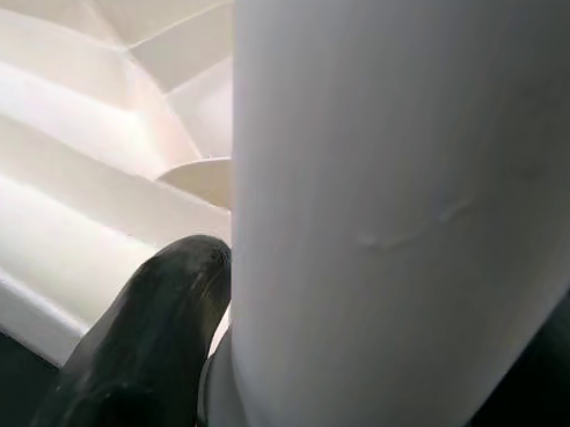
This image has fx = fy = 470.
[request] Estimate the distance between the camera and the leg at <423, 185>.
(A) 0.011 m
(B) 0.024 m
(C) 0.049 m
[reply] C
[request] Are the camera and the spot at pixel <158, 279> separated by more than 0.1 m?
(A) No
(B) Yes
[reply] A
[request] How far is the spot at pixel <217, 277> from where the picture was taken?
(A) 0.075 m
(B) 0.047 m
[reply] A
